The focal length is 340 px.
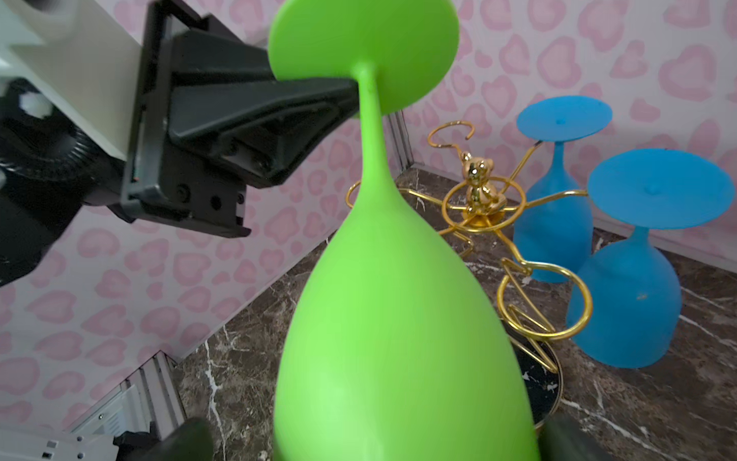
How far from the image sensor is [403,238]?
96 millimetres

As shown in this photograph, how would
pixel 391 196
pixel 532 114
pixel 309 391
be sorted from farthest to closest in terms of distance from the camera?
pixel 532 114 → pixel 391 196 → pixel 309 391

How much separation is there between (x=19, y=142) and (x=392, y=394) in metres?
0.211

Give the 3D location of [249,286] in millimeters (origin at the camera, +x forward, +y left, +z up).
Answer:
(809, 280, -126)

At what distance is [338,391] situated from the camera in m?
0.075

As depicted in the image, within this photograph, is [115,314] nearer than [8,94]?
No

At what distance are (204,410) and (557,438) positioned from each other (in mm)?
649

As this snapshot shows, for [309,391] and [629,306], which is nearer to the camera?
[309,391]

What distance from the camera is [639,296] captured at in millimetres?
260

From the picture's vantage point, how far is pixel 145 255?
2.136 ft

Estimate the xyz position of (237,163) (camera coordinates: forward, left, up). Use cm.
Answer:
(16.9, 6.4, 3.0)

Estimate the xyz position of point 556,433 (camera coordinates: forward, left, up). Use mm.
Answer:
(82, -46, -47)

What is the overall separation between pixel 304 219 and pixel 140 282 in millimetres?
358

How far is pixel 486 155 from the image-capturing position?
747 millimetres

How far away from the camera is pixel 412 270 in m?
0.088

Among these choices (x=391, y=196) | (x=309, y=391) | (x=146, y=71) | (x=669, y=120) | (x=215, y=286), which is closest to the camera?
(x=309, y=391)

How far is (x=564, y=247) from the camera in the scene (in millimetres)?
358

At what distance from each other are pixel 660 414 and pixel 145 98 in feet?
1.813

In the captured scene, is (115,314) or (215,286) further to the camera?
(215,286)

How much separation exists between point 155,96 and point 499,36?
58.9 cm

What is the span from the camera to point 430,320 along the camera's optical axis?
0.264 ft

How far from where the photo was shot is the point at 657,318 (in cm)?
26.4

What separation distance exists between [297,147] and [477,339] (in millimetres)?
128
